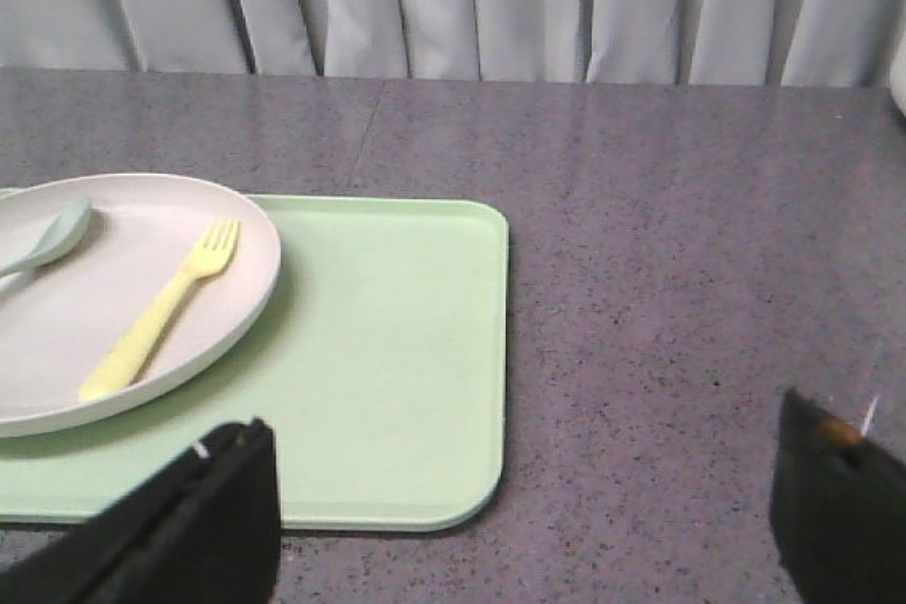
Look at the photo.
1. Tell me if the plate at (66, 311) is further right than the fingers. Answer yes or no.
no
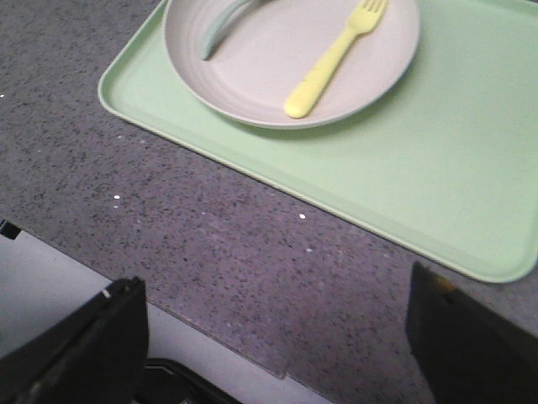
2. Tell me if the fork at (365, 17) is further right than the fingers. Answer yes or no.
yes
